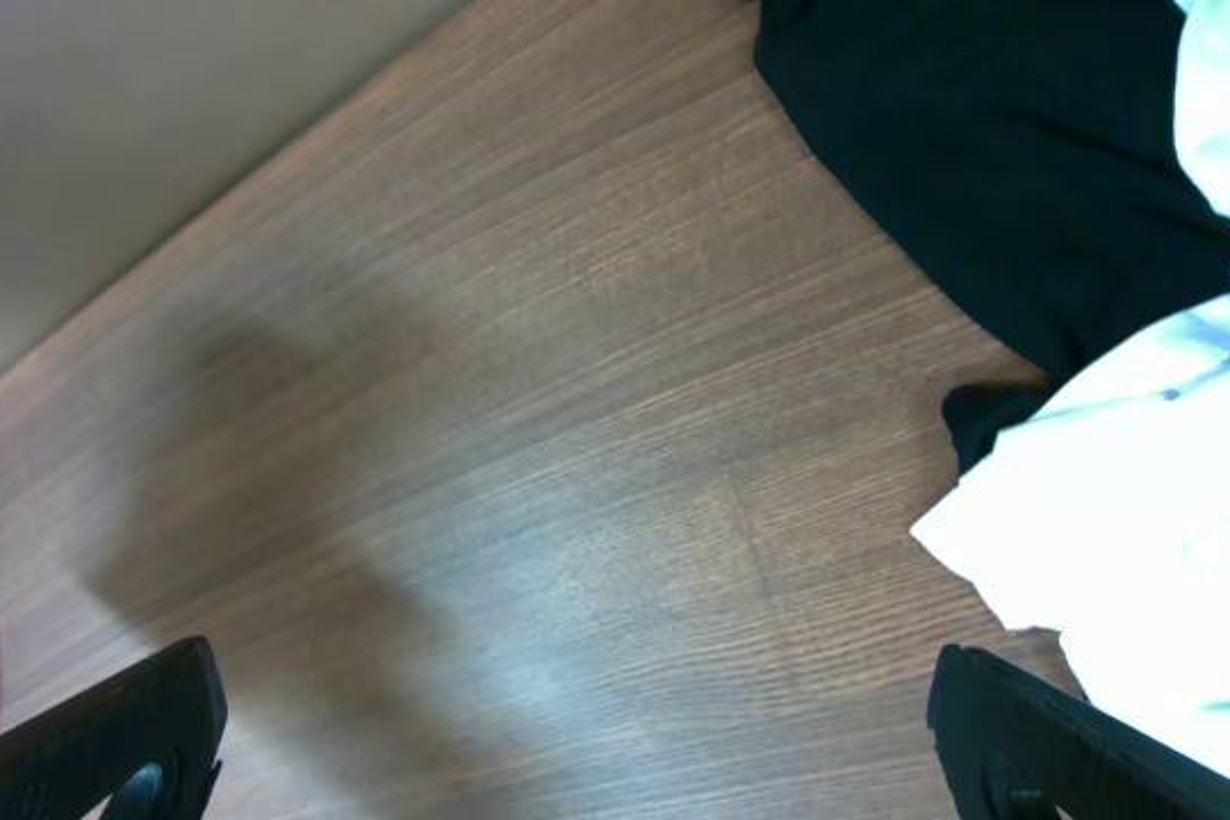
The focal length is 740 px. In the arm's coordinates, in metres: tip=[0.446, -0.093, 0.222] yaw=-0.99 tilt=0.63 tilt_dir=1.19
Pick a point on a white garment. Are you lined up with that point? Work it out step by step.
White garment: pixel (1133, 527)
Where the gripper would land if lowered straight down: (811, 533)
Gap right in the image ≈ 0.107 m
Gap up in the image ≈ 0.008 m
Image right, in the arm's axes = (cos(yaw), sin(yaw)) = (cos(-0.99), sin(-0.99)) = (0.549, -0.836)
Image up, in the arm's axes = (-sin(yaw), cos(yaw)) = (0.836, 0.549)
Move = gap right · image right + gap up · image up = 0.107 · (0.549, -0.836) + 0.008 · (0.836, 0.549) = (0.065, -0.085) m
Goal = tip + move = (0.446, -0.093) + (0.065, -0.085) = (0.511, -0.178) m
Distance to move = √(0.065² + (-0.085)²) = 0.107 m
Lined up (within 0.02 m)? 0.107 ≥ 0.02, so no
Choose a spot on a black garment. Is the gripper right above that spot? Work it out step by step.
Black garment: pixel (980, 105)
Where the gripper would land if lowered straight down: (811, 533)
Gap right in the image ≈ 0.067 m
Gap up in the image ≈ 0.163 m
Image right, in the arm's axes = (cos(yaw), sin(yaw)) = (cos(-0.99), sin(-0.99)) = (0.549, -0.836)
Image up, in the arm's axes = (-sin(yaw), cos(yaw)) = (0.836, 0.549)
Move = gap right · image right + gap up · image up = 0.067 · (0.549, -0.836) + 0.163 · (0.836, 0.549) = (0.173, 0.033) m
Goal = tip + move = (0.446, -0.093) + (0.173, 0.033) = (0.619, -0.060) m
Distance to move = √(0.173² + 0.033²) = 0.176 m
Lined up (within 0.02 m)? 0.176 ≥ 0.02, so no
